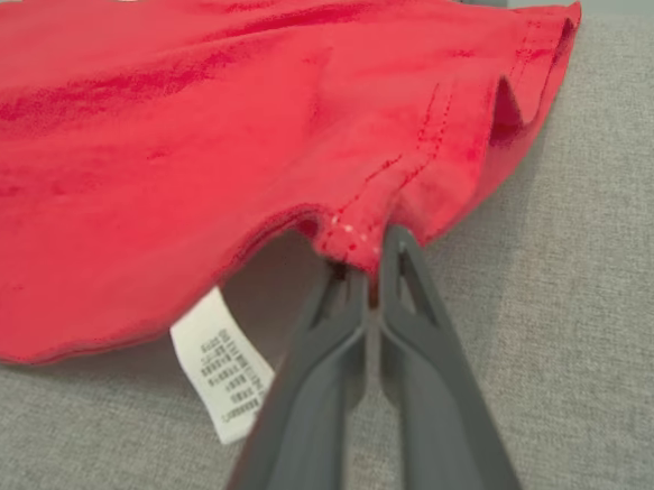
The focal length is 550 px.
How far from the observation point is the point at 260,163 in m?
0.231

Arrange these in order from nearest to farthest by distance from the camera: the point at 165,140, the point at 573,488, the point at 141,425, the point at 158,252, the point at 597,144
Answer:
1. the point at 573,488
2. the point at 141,425
3. the point at 158,252
4. the point at 597,144
5. the point at 165,140

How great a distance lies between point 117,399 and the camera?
0.183 m

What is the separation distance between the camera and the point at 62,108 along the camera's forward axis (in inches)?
10.01

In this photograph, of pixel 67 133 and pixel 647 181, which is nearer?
pixel 647 181

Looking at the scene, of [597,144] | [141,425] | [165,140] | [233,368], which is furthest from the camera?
[165,140]

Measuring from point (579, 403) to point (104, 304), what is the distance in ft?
0.498

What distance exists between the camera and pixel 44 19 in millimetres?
364

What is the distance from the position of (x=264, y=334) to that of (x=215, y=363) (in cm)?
6.0

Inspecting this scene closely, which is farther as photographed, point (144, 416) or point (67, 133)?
point (67, 133)

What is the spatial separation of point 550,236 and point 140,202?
160 millimetres

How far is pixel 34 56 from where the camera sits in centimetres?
31.0

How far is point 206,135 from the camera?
0.248 m

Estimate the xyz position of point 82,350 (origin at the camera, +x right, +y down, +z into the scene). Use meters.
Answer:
(-0.078, 0.034, 0.184)

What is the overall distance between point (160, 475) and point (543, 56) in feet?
0.783

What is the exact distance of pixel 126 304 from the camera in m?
0.183

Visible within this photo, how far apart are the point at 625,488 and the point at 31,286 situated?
0.201 meters

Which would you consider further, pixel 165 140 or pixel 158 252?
pixel 165 140

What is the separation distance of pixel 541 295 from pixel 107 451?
14.5cm

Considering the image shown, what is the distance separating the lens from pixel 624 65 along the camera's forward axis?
26.3cm

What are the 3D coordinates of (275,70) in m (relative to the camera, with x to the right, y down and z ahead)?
(-0.026, -0.089, 0.274)

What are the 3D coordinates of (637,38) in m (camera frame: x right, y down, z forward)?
(0.172, -0.114, 0.286)

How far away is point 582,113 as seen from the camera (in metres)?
0.239
